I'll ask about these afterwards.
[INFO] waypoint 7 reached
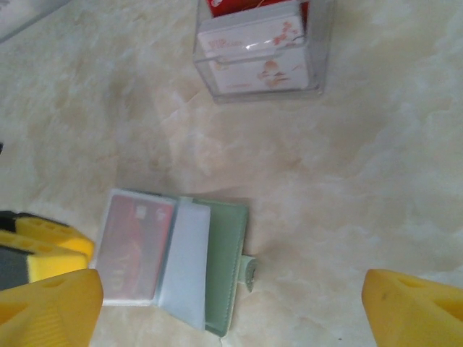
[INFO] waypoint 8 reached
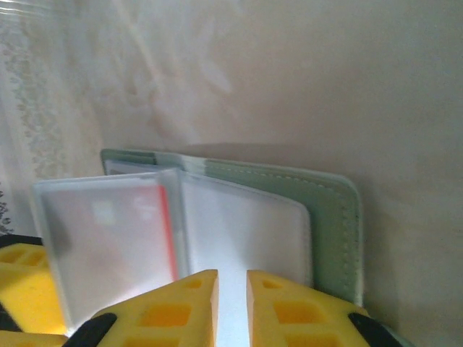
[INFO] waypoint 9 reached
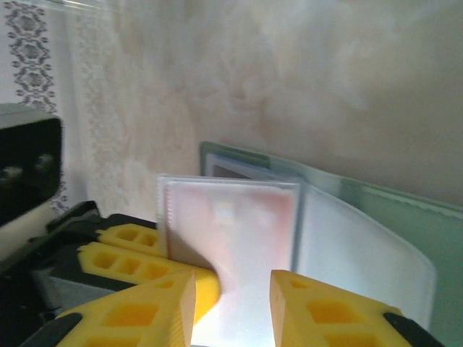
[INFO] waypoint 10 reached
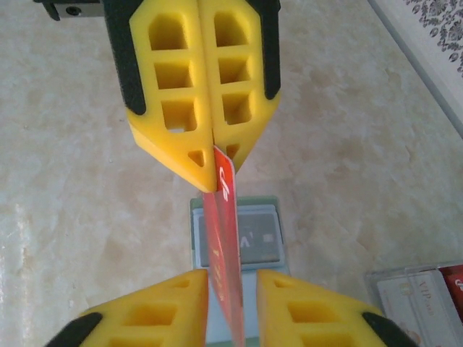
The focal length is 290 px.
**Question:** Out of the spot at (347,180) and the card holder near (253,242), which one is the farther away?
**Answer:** the spot at (347,180)

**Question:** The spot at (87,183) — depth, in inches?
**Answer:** 12.5 inches

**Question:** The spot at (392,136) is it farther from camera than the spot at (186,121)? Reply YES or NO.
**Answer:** YES

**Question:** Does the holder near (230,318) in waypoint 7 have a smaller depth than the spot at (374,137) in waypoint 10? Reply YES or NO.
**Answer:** YES

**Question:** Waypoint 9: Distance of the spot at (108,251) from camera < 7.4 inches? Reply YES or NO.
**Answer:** YES

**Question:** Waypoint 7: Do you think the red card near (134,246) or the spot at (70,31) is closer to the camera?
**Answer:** the red card near (134,246)

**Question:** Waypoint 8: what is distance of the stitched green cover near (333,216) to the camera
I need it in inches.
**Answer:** 2.9 inches

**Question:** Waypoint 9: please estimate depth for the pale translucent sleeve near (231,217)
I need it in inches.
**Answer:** 4.8 inches

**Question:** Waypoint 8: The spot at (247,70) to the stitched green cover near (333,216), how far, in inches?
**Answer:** 2.0 inches

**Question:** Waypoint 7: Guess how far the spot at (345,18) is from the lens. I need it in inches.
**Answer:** 9.3 inches

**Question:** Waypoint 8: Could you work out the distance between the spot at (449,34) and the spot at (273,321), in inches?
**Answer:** 2.6 inches

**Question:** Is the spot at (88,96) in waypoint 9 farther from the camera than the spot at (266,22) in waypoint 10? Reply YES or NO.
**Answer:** YES

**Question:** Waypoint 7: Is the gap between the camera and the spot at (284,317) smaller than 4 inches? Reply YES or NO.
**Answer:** NO

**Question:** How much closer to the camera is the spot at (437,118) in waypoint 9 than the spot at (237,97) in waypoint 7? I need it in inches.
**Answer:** 7.2 inches

